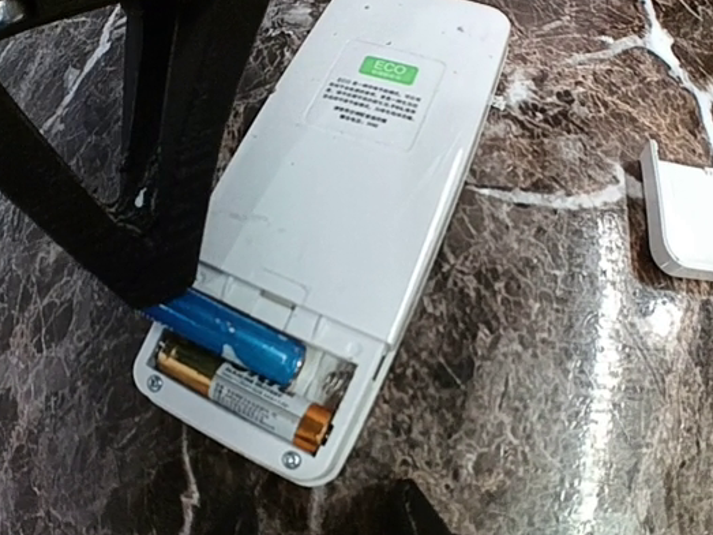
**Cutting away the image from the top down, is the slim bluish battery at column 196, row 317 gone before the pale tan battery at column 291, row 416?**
yes

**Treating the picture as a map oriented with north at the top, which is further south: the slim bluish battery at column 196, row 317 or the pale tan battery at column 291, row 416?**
the pale tan battery

